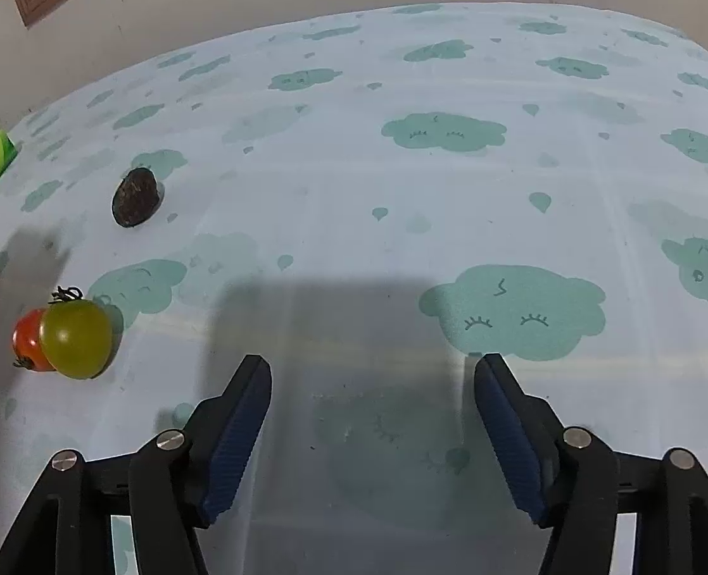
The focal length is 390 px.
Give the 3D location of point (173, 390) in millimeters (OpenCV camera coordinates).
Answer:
(-72, 42, 141)

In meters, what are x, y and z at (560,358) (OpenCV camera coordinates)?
(0.071, 0.026, 0.121)

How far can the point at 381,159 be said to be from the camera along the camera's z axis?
204 mm

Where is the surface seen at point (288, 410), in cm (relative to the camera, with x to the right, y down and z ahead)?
(-2.3, 4.3, 12.9)

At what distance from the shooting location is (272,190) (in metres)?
0.204

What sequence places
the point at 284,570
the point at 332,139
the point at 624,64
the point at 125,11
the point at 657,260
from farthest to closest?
1. the point at 125,11
2. the point at 624,64
3. the point at 332,139
4. the point at 657,260
5. the point at 284,570

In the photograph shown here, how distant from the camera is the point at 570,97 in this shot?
220mm

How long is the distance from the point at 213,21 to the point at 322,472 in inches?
32.36

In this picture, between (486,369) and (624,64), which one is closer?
(486,369)

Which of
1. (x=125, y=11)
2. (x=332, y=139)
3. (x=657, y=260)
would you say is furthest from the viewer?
(x=125, y=11)

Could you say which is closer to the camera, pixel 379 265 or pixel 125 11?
pixel 379 265

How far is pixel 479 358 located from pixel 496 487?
45 mm

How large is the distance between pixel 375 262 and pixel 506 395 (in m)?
0.084

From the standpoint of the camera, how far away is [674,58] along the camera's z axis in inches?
10.16

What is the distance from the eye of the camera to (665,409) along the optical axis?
0.098 meters

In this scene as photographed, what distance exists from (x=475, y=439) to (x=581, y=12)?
542mm

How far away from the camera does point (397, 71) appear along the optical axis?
274 millimetres

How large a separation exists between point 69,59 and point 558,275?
1.147 metres

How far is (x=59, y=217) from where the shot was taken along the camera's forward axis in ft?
0.809

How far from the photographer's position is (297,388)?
0.440 ft

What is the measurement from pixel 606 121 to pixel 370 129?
0.516 feet

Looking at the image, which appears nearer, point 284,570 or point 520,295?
point 284,570

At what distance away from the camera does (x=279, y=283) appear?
164mm
